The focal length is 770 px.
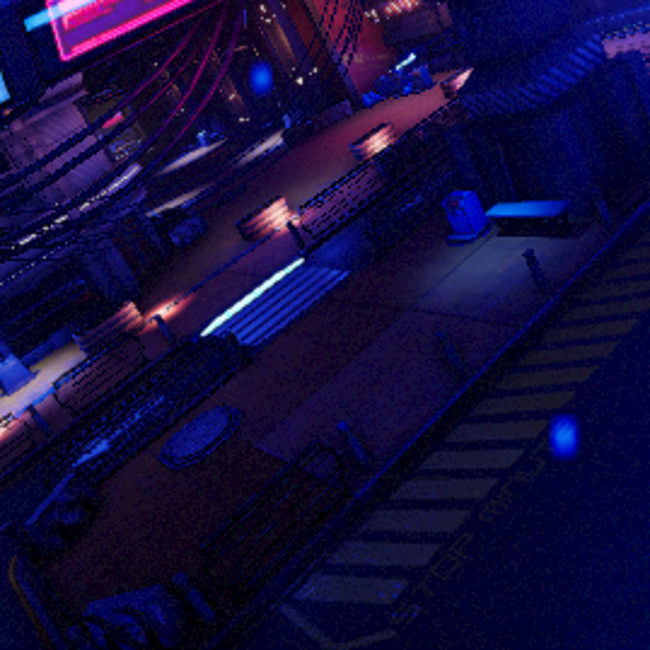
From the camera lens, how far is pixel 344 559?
1325 centimetres

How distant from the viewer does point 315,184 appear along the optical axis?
3375cm

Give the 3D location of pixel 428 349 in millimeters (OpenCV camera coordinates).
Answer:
(2378, 420, 17108)

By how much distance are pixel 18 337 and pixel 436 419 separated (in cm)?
2059

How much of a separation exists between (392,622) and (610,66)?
1493 centimetres

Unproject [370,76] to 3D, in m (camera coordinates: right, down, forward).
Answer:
(2.84, -14.77, 43.69)

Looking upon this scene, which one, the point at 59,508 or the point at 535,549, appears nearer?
the point at 535,549

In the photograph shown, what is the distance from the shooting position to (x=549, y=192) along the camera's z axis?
19.4 meters

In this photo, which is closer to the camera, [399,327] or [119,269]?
[399,327]

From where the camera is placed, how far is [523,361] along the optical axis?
15.3m

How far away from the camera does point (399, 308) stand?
19503 mm

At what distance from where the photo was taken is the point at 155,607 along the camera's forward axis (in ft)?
43.2

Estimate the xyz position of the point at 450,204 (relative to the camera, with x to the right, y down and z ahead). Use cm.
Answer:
(356, -345, 2090)

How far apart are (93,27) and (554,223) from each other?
38.4 ft

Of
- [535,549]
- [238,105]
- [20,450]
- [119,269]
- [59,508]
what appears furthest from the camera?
[238,105]

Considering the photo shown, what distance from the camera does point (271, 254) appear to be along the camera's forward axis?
2819 centimetres

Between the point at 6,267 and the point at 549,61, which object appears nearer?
the point at 549,61

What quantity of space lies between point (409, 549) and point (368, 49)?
36531mm

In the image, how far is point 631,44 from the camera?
27.4 metres

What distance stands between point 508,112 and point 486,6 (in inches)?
108

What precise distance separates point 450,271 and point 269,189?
18894mm

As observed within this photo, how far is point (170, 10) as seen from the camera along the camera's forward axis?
11.4 m

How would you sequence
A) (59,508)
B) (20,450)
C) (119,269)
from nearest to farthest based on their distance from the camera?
(59,508) < (20,450) < (119,269)
